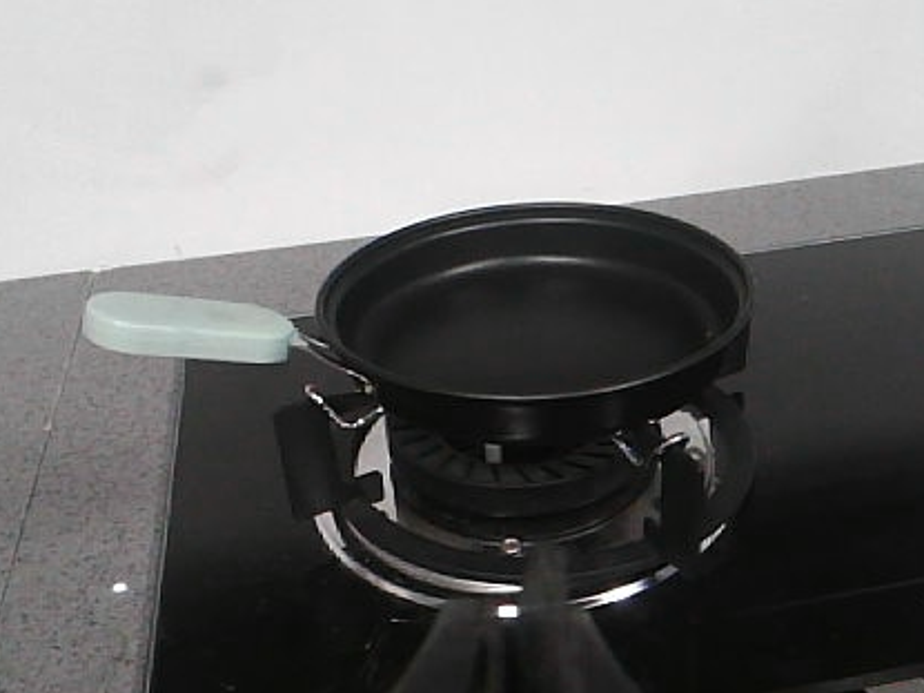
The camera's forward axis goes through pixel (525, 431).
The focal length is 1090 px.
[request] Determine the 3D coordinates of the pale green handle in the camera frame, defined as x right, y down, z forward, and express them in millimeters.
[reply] -105, -32, 338
